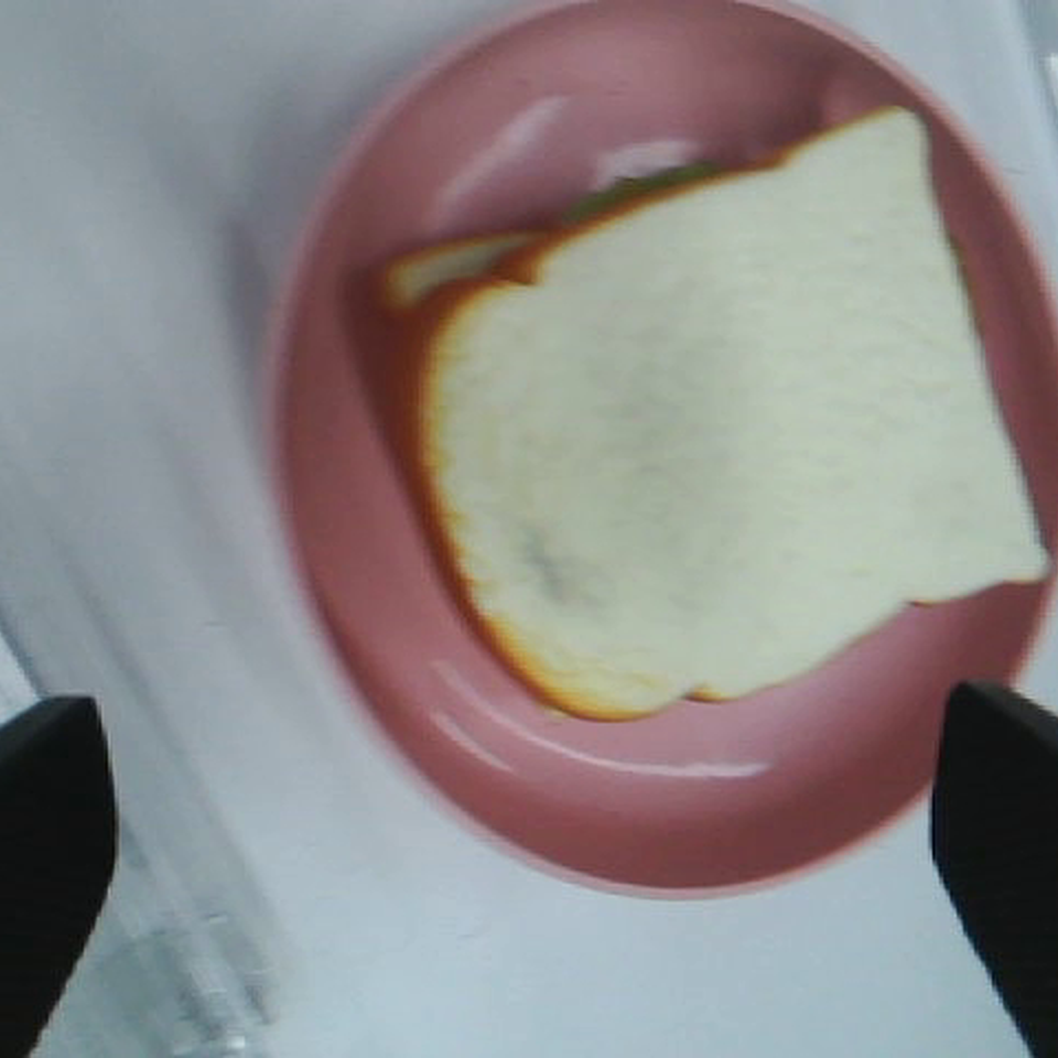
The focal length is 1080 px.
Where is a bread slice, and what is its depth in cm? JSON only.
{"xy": [710, 439], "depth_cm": 22.1}
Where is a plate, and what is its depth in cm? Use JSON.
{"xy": [726, 794], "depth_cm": 28.7}
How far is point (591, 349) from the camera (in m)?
0.212
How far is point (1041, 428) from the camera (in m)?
0.287
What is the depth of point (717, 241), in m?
0.217
